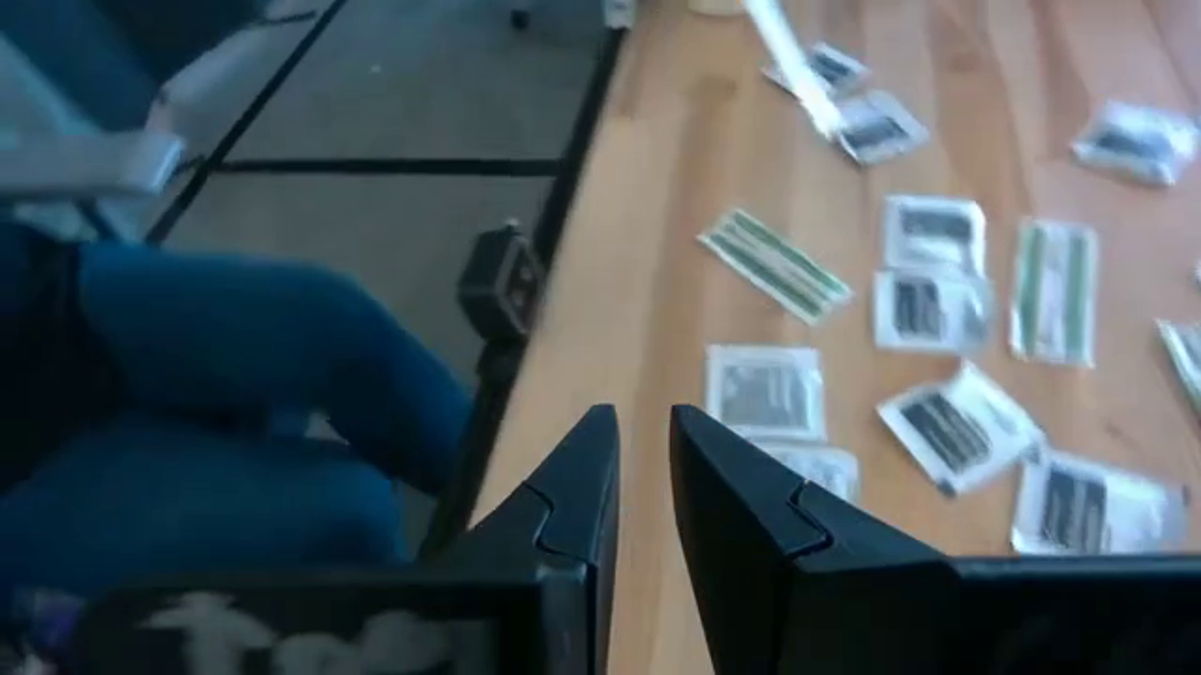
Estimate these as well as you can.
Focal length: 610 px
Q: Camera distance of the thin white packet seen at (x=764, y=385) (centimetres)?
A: 30.9 centimetres.
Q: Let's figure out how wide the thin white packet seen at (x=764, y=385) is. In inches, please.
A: 2.2 inches.
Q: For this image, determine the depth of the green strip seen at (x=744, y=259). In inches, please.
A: 14.1 inches.
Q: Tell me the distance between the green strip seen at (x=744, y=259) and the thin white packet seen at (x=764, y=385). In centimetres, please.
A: 8.5 centimetres.
